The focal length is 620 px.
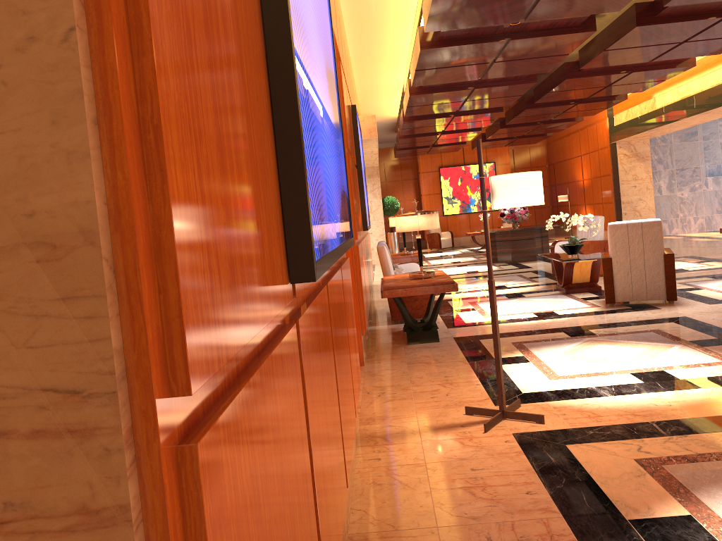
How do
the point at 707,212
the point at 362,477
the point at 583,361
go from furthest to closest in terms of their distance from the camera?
the point at 707,212 > the point at 583,361 > the point at 362,477

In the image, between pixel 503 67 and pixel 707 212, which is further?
pixel 707 212

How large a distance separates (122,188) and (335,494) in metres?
1.50

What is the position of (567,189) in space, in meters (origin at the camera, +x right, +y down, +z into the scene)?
(6.73, -1.84, 20.32)

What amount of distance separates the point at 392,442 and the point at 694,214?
1687cm

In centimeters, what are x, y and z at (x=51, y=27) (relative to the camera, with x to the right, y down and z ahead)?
(-28, -20, 56)

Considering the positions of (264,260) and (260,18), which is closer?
(264,260)

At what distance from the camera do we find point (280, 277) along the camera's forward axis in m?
1.24

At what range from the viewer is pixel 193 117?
2.44 feet

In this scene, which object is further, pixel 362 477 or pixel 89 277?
pixel 362 477

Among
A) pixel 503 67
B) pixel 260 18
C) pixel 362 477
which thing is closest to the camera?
pixel 260 18

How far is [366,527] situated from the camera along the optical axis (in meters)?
2.56

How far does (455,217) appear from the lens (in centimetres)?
2227

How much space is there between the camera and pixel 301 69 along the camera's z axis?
5.04 feet

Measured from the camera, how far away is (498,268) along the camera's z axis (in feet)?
42.0

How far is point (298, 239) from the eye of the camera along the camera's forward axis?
4.41 ft

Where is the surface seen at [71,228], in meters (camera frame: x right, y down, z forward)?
(-0.26, -0.02, 0.57)

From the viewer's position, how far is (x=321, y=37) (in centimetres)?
238

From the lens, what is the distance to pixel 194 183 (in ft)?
2.36

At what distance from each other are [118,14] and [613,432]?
3367 mm

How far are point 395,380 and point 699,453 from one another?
7.49 feet

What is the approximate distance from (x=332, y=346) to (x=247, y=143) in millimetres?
1261

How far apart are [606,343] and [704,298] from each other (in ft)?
8.15
